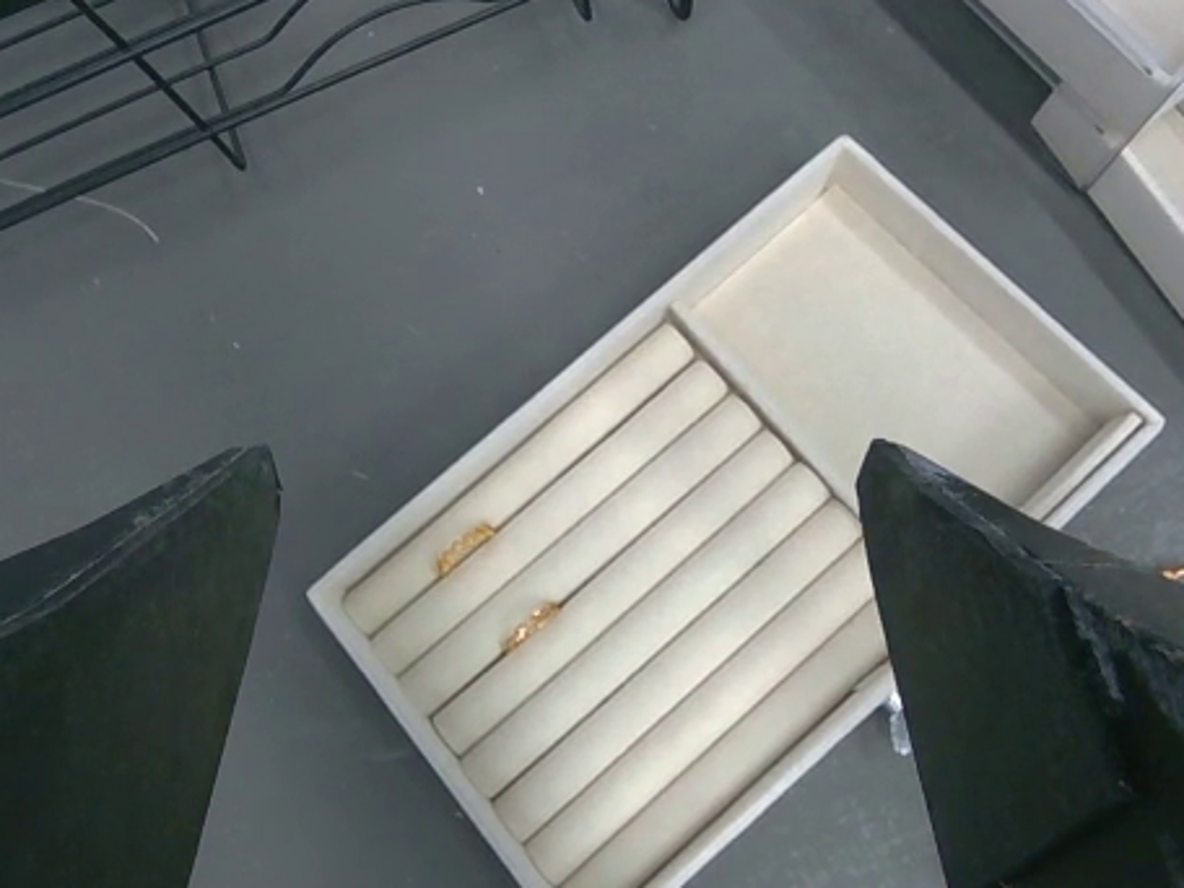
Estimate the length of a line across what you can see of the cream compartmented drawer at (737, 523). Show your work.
True span ≈ 22.9 cm
Edge pixels: (447, 782), (1008, 283)
Span in pixels = sqrt((1008 - 447)^2 + (782 - 283)^2) = 751 px
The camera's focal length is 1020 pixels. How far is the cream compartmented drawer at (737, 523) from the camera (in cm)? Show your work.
Depth = focal length * true span / span in pixels = 1020 * 22.9 / 751 = 31.1 cm
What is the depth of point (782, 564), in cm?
30.9
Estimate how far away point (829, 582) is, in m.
0.31
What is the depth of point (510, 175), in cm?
37.5
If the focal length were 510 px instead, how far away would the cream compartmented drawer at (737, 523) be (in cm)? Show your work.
Depth = focal length * true span / span in pixels = 510 * 22.9 / 751 = 15.6 cm
